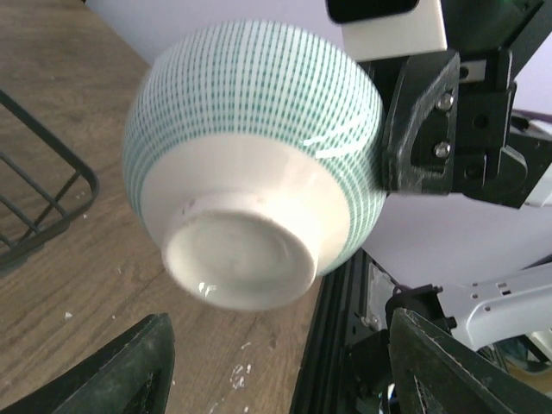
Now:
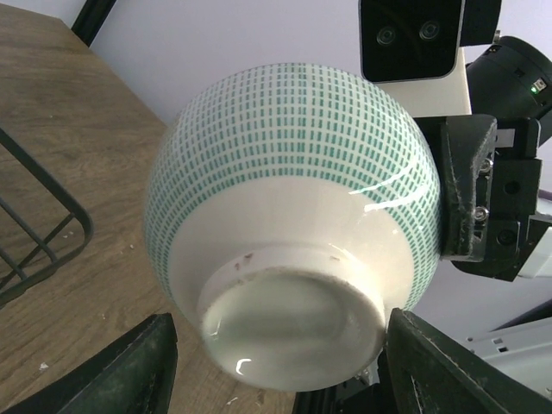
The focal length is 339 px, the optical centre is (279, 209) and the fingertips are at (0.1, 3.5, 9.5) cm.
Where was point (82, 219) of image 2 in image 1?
[87, 176]
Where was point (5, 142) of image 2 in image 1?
[8, 105]
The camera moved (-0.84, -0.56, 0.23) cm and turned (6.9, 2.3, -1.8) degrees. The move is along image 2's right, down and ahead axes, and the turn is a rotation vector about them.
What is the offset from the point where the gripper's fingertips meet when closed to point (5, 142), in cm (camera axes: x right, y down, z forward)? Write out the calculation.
Match in image 1: (8, 105)
Lens distortion: small
Corrected for the turn = (8, 105) rotated by (-6.9, -2.3, 1.8) degrees = (-3, 137)
Shift in x = -3 - 5 = -8 px, too small to triangulate
Depth by eye ≈ 21.6 cm
Right of the camera ≈ -17.7 cm
Down from the camera ≈ -4.3 cm
Offset = (right, down, depth) - fingertips = (-17.7, -4.3, 21.6) - (0.1, 3.5, 9.5) = (-17.8, -7.8, 12.1) cm
Between the fingers? no
